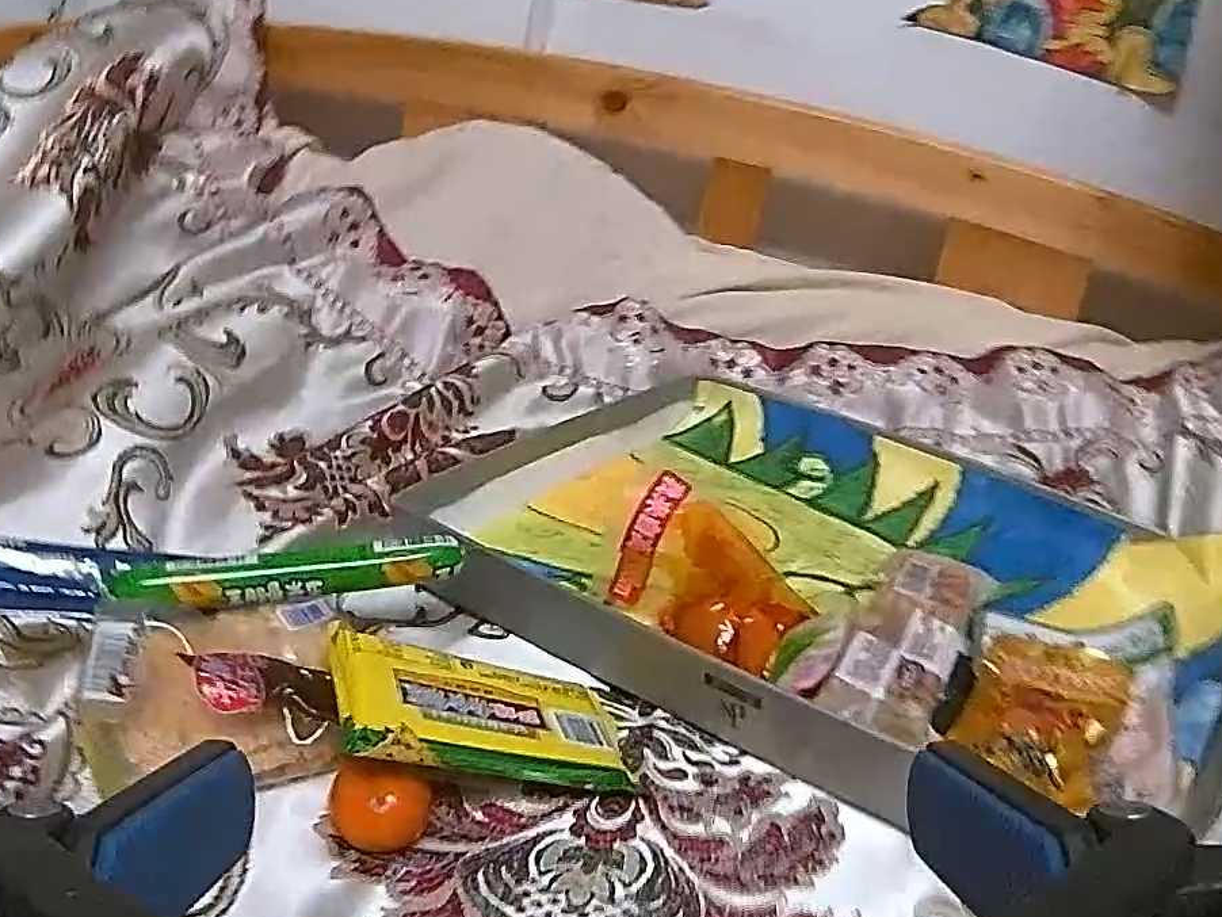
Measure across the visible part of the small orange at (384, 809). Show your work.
Real size ≈ 3.5 cm
Edges: (328, 794), (432, 822)
Size in pixels = √((432 - 328)² + (822 - 794)²) = 108 px
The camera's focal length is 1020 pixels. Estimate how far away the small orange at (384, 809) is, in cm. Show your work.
Distance from the camera = focal length · real size / size in pixels = 1020 · 3.5 / 108 = 33.1 cm
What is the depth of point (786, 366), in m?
0.66
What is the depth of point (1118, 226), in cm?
68.1
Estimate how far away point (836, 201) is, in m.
0.74
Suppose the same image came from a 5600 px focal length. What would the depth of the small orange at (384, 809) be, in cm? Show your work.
Distance from the camera = focal length · real size / size in pixels = 5600 · 3.5 / 108 = 181.5 cm
